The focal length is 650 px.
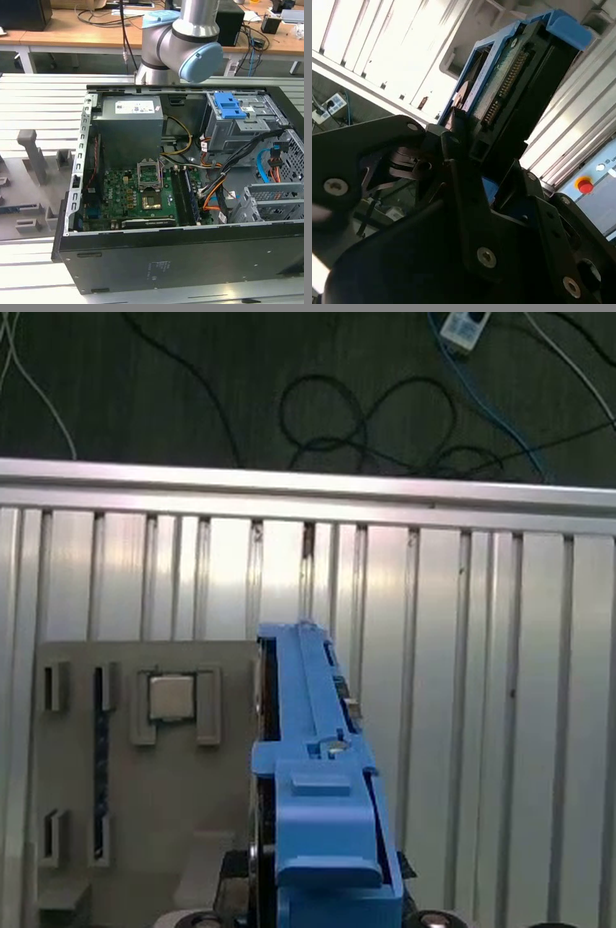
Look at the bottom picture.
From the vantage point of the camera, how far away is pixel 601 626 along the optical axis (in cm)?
50.9

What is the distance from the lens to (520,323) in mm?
1398

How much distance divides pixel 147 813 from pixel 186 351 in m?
1.135

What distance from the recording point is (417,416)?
137.7cm

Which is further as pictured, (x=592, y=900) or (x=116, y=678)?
(x=592, y=900)

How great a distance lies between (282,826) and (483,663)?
41.5 cm

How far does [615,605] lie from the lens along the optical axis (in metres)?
0.513

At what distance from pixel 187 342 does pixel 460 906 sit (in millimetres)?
1228

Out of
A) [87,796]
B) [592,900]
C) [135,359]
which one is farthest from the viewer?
[135,359]

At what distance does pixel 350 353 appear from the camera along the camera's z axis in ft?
4.492

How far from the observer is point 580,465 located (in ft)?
4.609

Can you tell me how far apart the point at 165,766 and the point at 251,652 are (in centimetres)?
10.5

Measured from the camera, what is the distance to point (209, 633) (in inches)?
19.14

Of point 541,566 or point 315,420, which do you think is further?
point 315,420

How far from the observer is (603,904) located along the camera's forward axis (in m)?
0.500

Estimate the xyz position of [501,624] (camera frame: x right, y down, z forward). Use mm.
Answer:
(148, 4, 504)

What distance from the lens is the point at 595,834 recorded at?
501 mm

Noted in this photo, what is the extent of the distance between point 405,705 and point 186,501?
0.753 feet

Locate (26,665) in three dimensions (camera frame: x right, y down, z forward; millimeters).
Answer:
(-213, 34, 475)

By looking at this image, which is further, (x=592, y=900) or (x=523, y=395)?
(x=523, y=395)

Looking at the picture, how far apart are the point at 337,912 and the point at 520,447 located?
141.6 centimetres

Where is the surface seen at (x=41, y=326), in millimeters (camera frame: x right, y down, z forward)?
(-562, -621, 1329)

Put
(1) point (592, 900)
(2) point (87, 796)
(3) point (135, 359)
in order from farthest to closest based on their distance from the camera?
1. (3) point (135, 359)
2. (1) point (592, 900)
3. (2) point (87, 796)
